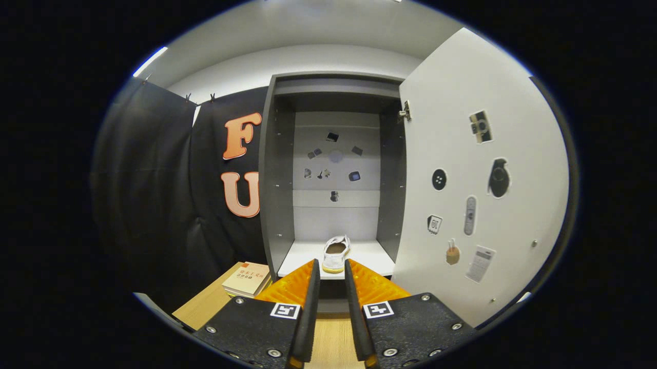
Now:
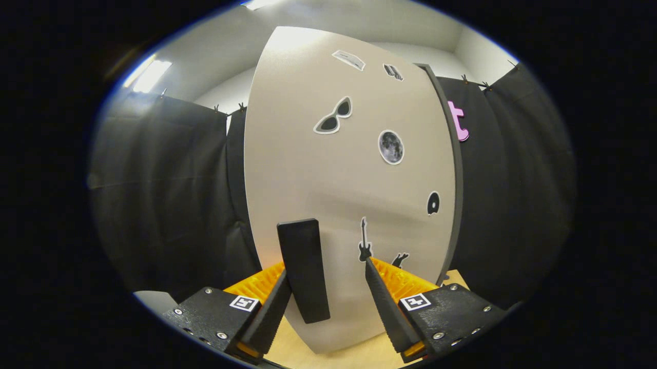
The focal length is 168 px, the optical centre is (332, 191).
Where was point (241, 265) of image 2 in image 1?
[204, 264]
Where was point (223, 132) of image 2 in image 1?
[189, 123]
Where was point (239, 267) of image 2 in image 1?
[202, 266]
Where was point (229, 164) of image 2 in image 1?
[192, 156]
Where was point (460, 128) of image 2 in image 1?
hidden
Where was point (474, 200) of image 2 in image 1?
hidden
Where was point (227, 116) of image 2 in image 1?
[196, 106]
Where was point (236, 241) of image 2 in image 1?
[197, 238]
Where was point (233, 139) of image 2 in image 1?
[198, 131]
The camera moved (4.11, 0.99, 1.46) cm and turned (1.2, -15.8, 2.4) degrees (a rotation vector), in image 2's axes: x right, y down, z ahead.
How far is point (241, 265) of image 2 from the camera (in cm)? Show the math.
Match in image 1: (204, 264)
Lens distortion: too large to triangulate
Estimated depth ≈ 92.0 cm
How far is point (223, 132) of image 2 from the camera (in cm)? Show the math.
Match in image 1: (189, 123)
Lens distortion: too large to triangulate
Estimated depth ≈ 97.4 cm
